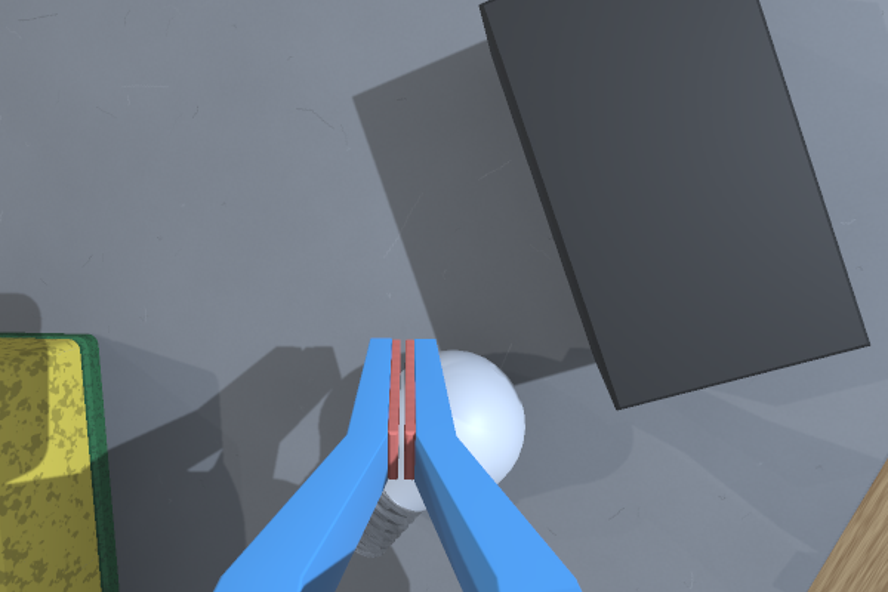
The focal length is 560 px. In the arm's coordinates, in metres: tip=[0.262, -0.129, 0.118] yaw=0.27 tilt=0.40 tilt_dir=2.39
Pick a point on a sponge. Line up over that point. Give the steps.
Sponge: pixel (25, 480)
Where the gripper would land: (431, 325)
Offset right in the image ≈ -0.098 m
Offset up in the image ≈ -0.039 m
Image right, in the arm's axes = (cos(yaw), sin(yaw)) = (cos(0.27), sin(0.27)) = (0.964, 0.267)
Image up, in the arm's axes = (-sin(yaw), cos(yaw)) = (-0.267, 0.964)
Move = offset right × image right + offset up × image up = -0.098 × (0.964, 0.267) + (-0.039) × (-0.267, 0.964) = (-0.084, -0.064) m
Goal = tip + move = (0.262, -0.129) + (-0.084, -0.064) = (0.178, -0.193) m
Distance to move = √((-0.084)² + (-0.064)²) = 0.106 m
Lined up before the move (within 0.02 m)? 0.106 ≥ 0.02, so no
